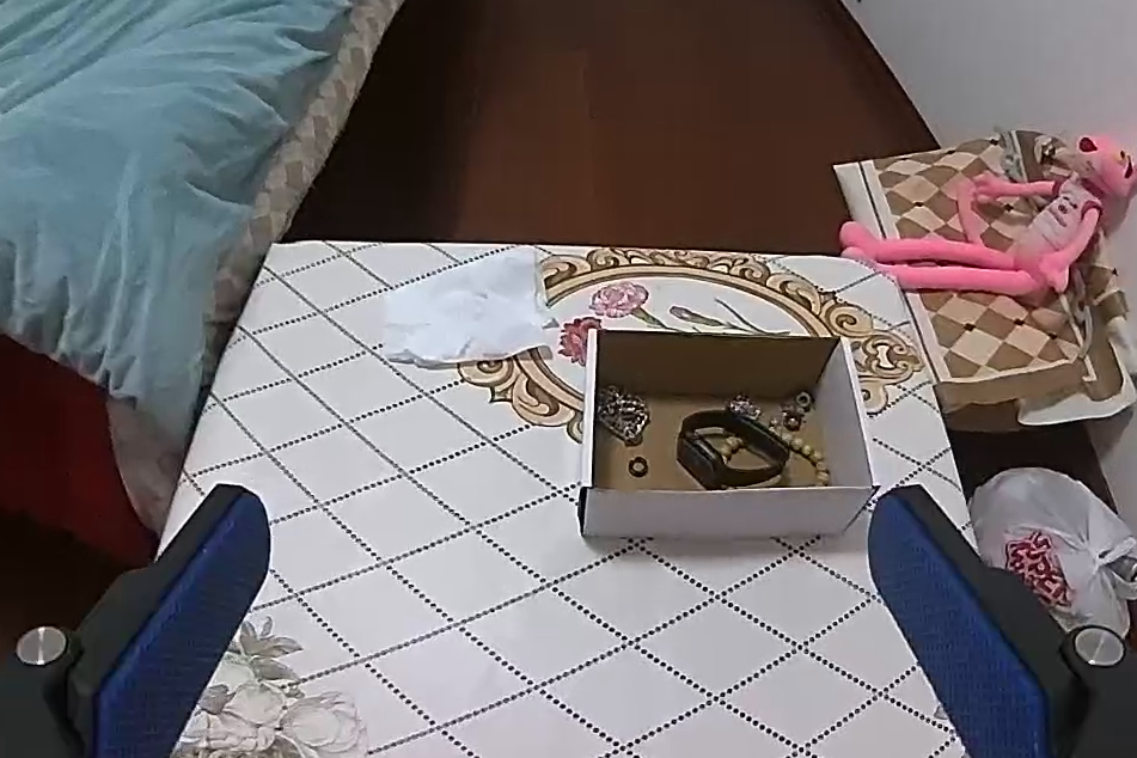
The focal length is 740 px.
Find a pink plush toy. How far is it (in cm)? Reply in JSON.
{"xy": [1040, 260], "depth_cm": 81.5}
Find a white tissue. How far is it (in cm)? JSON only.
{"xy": [483, 309], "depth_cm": 58.4}
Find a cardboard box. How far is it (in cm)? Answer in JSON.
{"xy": [682, 373], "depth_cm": 51.8}
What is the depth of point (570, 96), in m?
1.622
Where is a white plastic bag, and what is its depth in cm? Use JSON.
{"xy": [1040, 524], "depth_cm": 75.1}
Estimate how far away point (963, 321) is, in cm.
89.2
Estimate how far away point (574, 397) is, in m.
0.538
